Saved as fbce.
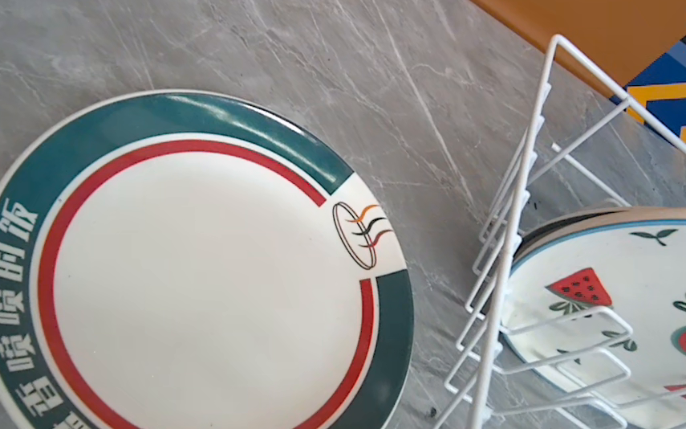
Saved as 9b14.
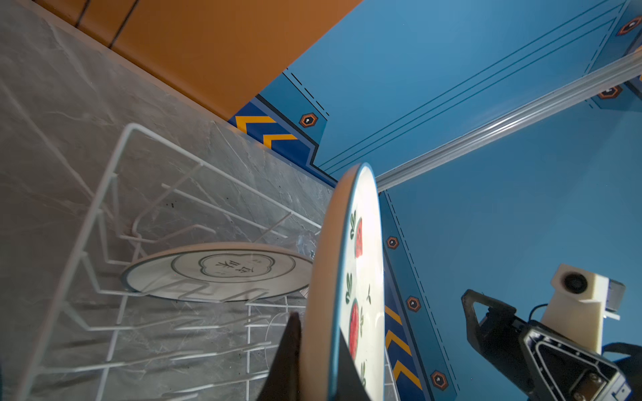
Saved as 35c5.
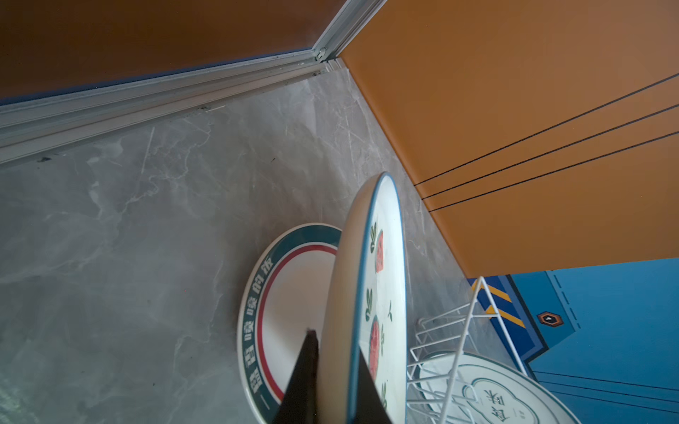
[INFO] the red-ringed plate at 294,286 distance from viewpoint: 262 millimeters
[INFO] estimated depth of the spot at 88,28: 173 millimeters
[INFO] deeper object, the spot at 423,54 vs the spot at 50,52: the spot at 423,54
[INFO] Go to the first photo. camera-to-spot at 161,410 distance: 228 millimeters
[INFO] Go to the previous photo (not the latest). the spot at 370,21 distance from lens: 379 millimeters
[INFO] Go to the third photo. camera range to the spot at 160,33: 216 millimeters
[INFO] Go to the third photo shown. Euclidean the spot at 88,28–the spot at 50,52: 30 millimeters
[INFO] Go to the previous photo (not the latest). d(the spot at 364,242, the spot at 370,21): 380 millimeters
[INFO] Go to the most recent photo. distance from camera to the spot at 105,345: 165 millimeters
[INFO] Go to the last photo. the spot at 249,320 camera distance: 202 millimeters
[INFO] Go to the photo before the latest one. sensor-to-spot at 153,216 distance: 276 millimeters
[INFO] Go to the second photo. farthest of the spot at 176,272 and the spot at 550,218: the spot at 550,218
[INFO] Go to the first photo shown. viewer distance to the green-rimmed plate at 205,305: 266 millimeters
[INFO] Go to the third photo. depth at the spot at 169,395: 179 millimeters
